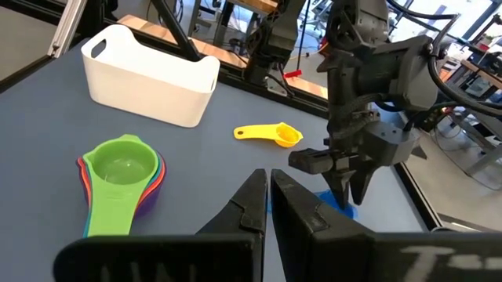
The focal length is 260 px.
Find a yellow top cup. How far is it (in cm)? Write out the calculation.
Pixel: (279, 132)
Edge pixels: (238, 126), (302, 138)
Size in the image = sqrt((302 - 238)^2 + (138 - 126)^2) = 65 px
Physical size: about 12.2 cm
Distance from the camera = focal length * physical size / size in the image = 260 * 12.2 / 65 = 48.8 cm
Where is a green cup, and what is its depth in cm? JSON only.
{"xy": [122, 160], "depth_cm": 29.1}
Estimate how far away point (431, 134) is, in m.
3.27
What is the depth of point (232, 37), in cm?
258.2
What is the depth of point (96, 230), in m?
0.21
